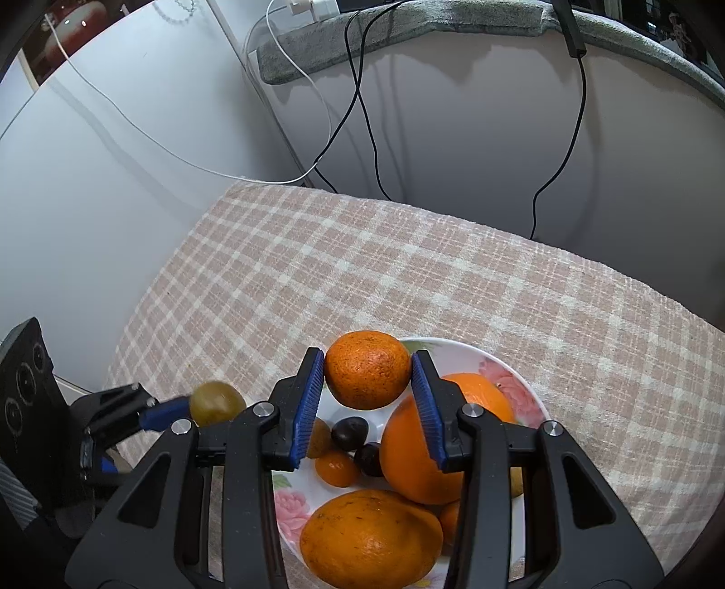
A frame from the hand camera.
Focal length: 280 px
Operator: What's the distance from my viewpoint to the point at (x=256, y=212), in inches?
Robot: approximately 14 inches
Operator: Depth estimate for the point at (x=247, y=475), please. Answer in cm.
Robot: approximately 5 centimetres
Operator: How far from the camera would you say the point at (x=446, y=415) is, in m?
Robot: approximately 0.08 metres
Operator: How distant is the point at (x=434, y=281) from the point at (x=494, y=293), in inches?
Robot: approximately 2 inches
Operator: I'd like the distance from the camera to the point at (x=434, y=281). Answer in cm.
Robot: approximately 22 centimetres
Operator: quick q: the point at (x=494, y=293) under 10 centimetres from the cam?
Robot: no
